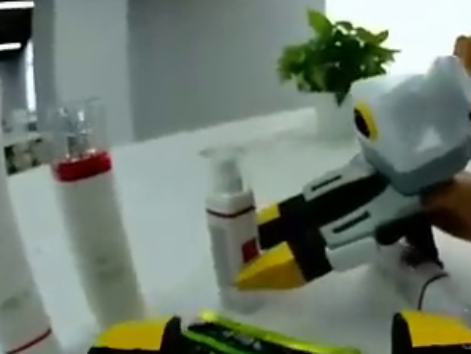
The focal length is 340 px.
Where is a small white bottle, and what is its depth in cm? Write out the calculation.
Location: (232, 216)
Edges: (209, 232), (255, 228)
Apparent size = √((255 - 209)² + (232 - 228)²) = 46 px
Physical size ≈ 3.2 cm
Depth = focal length × physical size / apparent size = 340 × 3.2 / 46 = 23.7 cm
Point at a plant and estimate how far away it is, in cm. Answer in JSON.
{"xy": [344, 53], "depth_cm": 92.9}
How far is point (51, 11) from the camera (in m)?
2.112
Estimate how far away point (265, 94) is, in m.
2.878
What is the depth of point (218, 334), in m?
0.213
